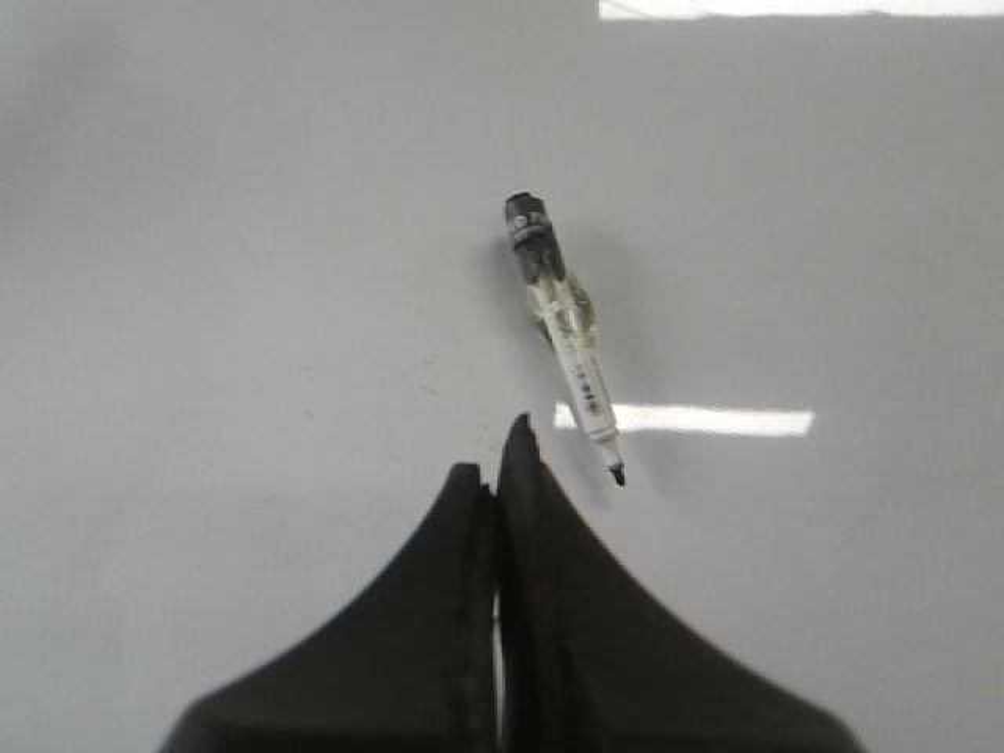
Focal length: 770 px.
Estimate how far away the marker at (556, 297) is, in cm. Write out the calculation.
True span ≈ 11.7 cm
Opposite edges: (514, 195), (615, 437)
Span in pixels = √((615 − 514)² + (437 − 195)²) = 262 px
Distance from the camera = focal length × true span / span in pixels = 770 × 11.7 / 262 = 34.4 cm
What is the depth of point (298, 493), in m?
0.354
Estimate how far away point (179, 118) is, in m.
0.379
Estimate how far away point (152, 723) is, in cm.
33.9
